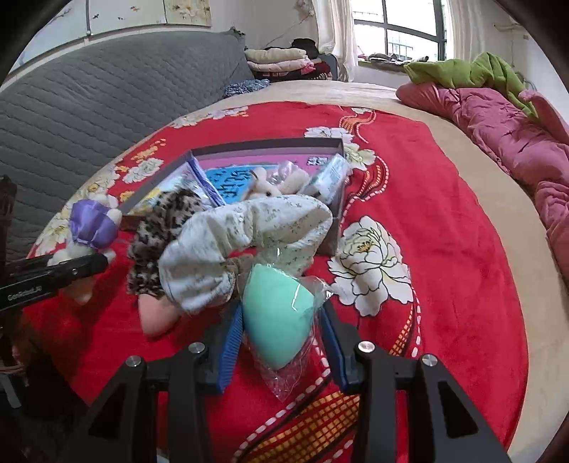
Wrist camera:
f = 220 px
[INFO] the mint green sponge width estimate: 36 mm
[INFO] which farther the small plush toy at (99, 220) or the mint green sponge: the small plush toy
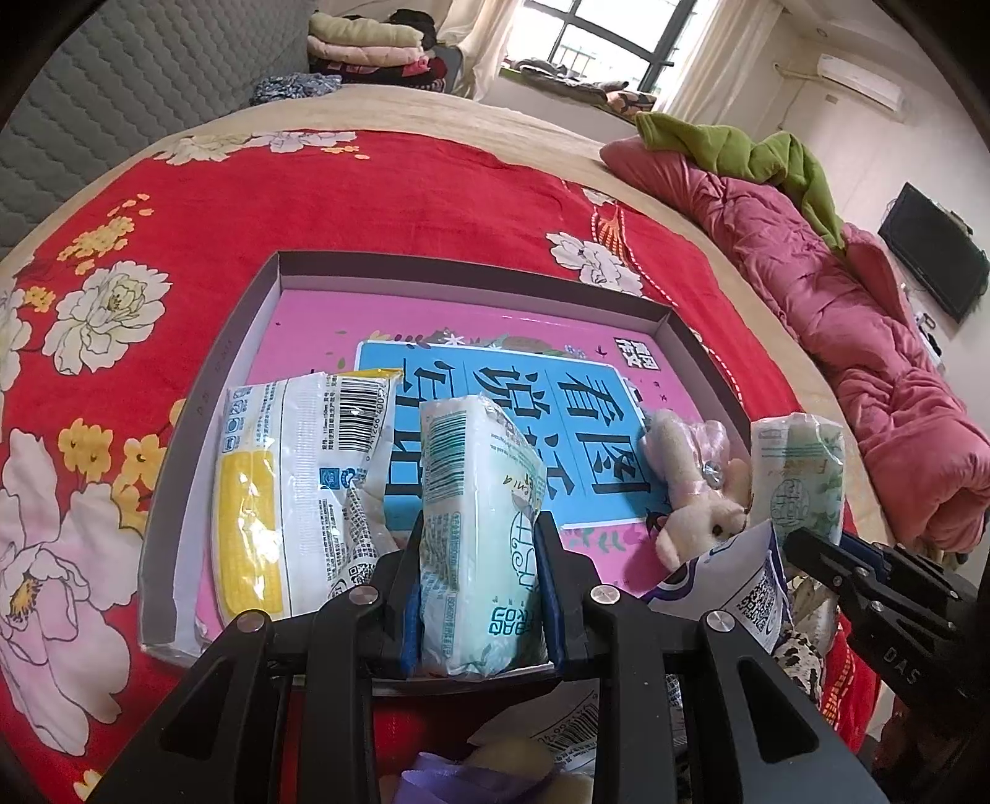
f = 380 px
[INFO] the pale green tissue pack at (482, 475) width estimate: 28 mm
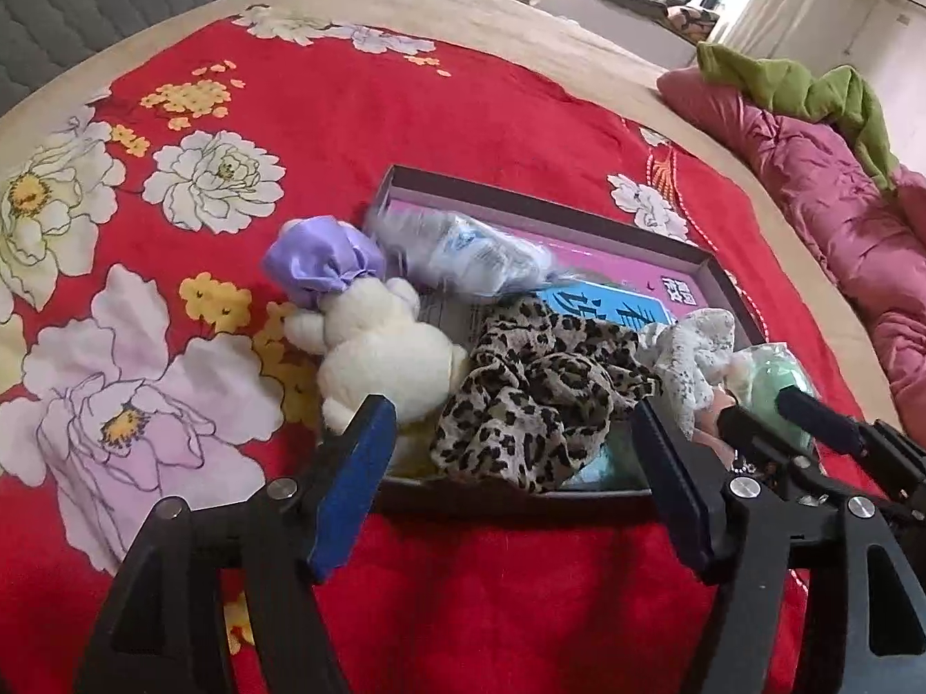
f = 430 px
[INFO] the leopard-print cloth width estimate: 53 mm
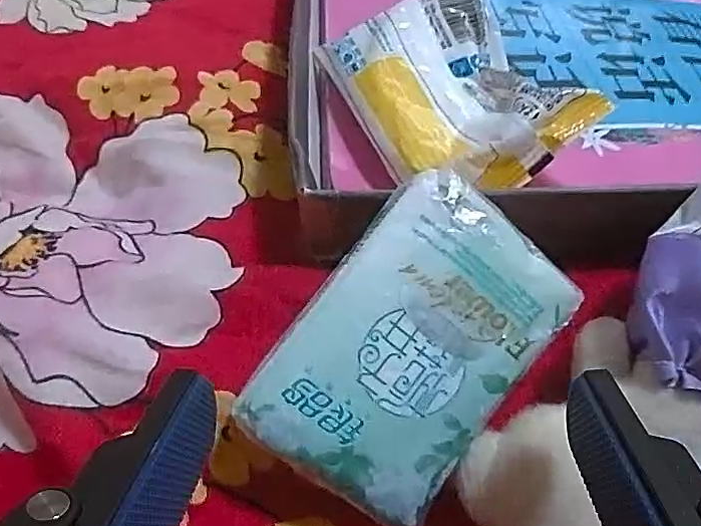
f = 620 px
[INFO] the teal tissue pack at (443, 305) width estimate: 48 mm
